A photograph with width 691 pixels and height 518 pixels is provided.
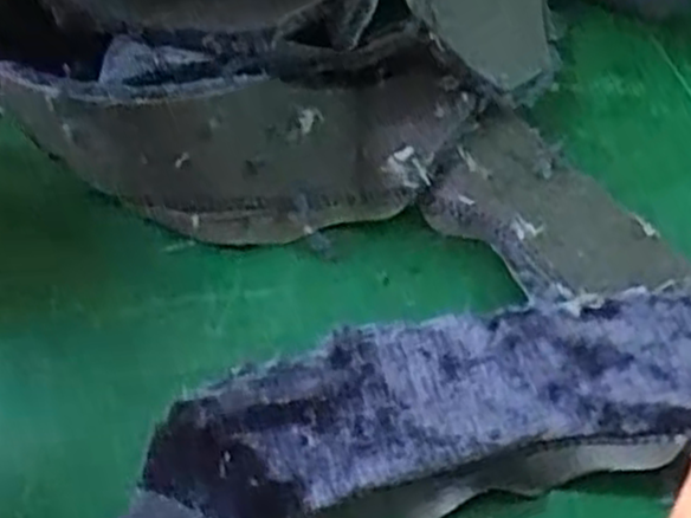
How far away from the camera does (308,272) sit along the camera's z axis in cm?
56.2

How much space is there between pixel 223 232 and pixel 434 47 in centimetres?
17.4

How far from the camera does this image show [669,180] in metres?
0.619

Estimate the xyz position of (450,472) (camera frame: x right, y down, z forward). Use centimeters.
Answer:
(5.3, 10.9, 48.4)

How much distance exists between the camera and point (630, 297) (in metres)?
0.531

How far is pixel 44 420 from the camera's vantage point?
516mm

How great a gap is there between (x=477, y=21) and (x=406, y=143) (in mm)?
101

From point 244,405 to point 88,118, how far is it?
0.593 feet

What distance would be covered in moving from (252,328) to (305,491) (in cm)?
11.2

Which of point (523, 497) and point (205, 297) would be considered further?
point (205, 297)

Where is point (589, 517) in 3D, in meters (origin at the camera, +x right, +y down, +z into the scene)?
(0.123, 0.130, 0.480)

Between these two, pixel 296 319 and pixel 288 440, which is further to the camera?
pixel 296 319

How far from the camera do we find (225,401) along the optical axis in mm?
504

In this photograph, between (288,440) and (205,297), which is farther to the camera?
(205,297)

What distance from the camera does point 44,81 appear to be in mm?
518

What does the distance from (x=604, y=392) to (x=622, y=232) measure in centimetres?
12.1

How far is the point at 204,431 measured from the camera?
0.494 m

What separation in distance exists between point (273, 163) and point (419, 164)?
0.088 metres

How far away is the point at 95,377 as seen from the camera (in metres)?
0.532

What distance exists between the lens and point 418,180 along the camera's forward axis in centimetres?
57.6

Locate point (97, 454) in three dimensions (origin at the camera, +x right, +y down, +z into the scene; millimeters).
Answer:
(-131, 103, 498)
